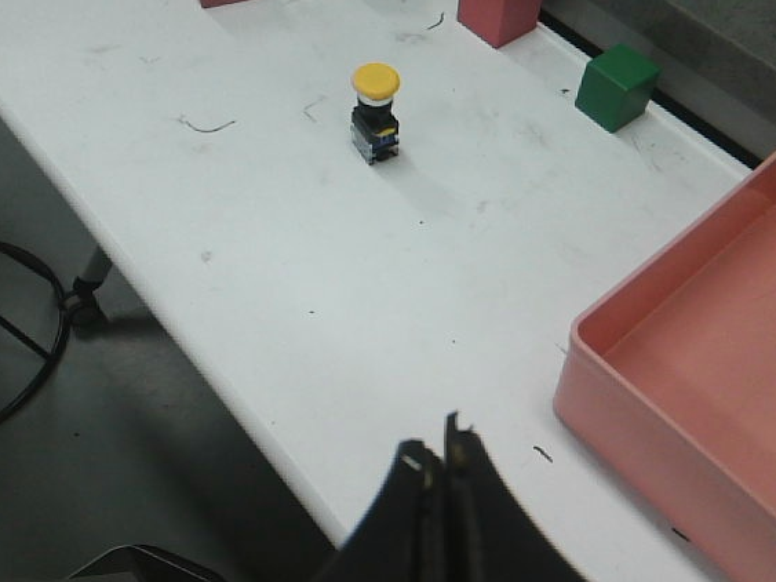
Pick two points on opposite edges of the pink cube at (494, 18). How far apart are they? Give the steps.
Physical size ~ 7.9 cm
Edge pixels: (458, 18), (536, 18)
Apparent size = 536 - 458 = 78 px
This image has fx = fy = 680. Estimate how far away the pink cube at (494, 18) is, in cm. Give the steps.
Distance from the camera = focal length * physical size / apparent size = 680 * 7.9 / 78 = 68.9 cm
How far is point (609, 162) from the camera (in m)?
0.60
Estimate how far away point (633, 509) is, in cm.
43.3
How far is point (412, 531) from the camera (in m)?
0.08
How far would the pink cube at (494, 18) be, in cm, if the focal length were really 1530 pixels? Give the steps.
Distance from the camera = focal length * physical size / apparent size = 1530 * 7.9 / 78 = 155.0 cm
